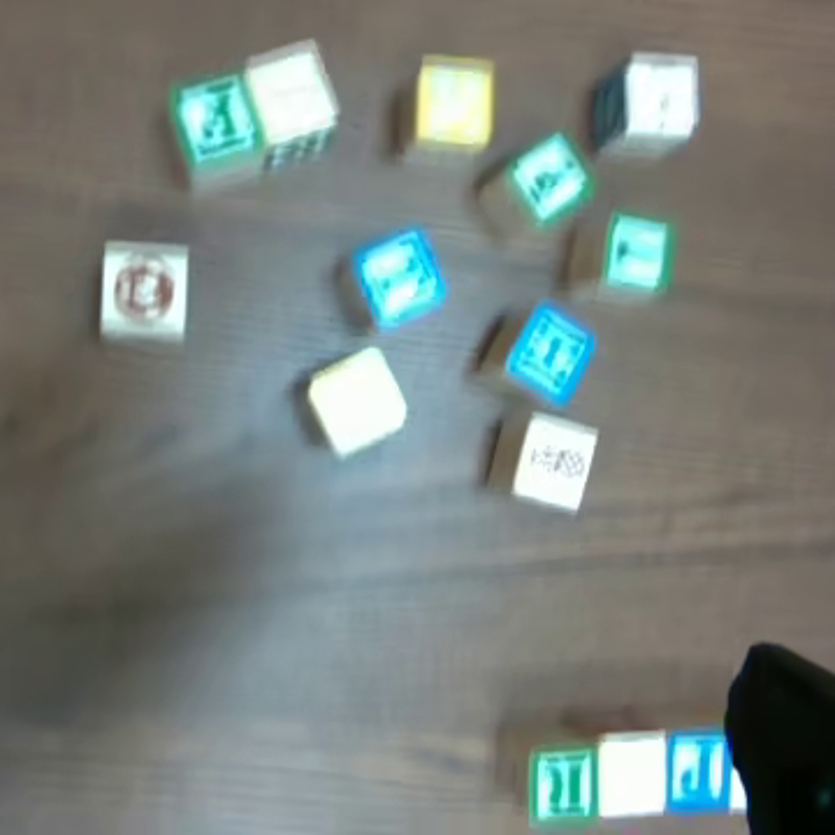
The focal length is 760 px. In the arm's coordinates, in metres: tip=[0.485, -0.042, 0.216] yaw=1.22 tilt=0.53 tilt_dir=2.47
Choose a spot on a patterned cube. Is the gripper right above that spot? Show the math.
Patterned cube: pixel (645, 100)
Spot straight below the gripper: (226, 522)
Offset right in the image ≈ 0.169 m
Offset up in the image ≈ 0.177 m
Image right, in the arm's axes = (cos(yaw), sin(yaw)) = (cos(1.22), sin(1.22)) = (0.344, 0.939)
Image up, in the arm's axes = (-sin(yaw), cos(yaw)) = (-0.939, 0.344)
Move = offset right × image right + offset up × image up = 0.169 × (0.344, 0.939) + 0.177 × (-0.939, 0.344) = (-0.108, 0.220) m
Goal = tip + move = (0.485, -0.042) + (-0.108, 0.220) = (0.377, 0.178) m
Length of the move = √((-0.108)² + 0.220²) = 0.245 m
Lined up (within 0.02 m)? 0.245 ≥ 0.02, so no
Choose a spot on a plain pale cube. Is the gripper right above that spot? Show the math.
Plain pale cube: pixel (358, 402)
Spot straight below the gripper: (226, 522)
Offset right in the image ≈ 0.047 m
Offset up in the image ≈ 0.048 m
Image right, in the arm's axes = (cos(yaw), sin(yaw)) = (cos(1.22), sin(1.22)) = (0.344, 0.939)
Image up, in the arm's axes = (-sin(yaw), cos(yaw)) = (-0.939, 0.344)
Move = offset right × image right + offset up × image up = 0.047 × (0.344, 0.939) + 0.048 × (-0.939, 0.344) = (-0.029, 0.061) m
Goal = tip + move = (0.485, -0.042) + (-0.029, 0.061) = (0.456, 0.019) m
Length of the move = √((-0.029)² + 0.061²) = 0.068 m
Lined up (within 0.02 m)? 0.068 ≥ 0.02, so no
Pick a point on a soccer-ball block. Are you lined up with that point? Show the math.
Soccer-ball block: pixel (534, 195)
Spot straight below the gripper: (226, 522)
Offset right in the image ≈ 0.120 m
Offset up in the image ≈ 0.133 m
Image right, in the arm's axes = (cos(yaw), sin(yaw)) = (cos(1.22), sin(1.22)) = (0.344, 0.939)
Image up, in the arm's axes = (-sin(yaw), cos(yaw)) = (-0.939, 0.344)
Move = offset right × image right + offset up × image up = 0.120 × (0.344, 0.939) + 0.133 × (-0.939, 0.344) = (-0.084, 0.158) m
Goal = tip + move = (0.485, -0.042) + (-0.084, 0.158) = (0.401, 0.116) m
Length of the move = √((-0.084)² + 0.158²) = 0.179 m
Lined up (within 0.02 m)? 0.179 ≥ 0.02, so no
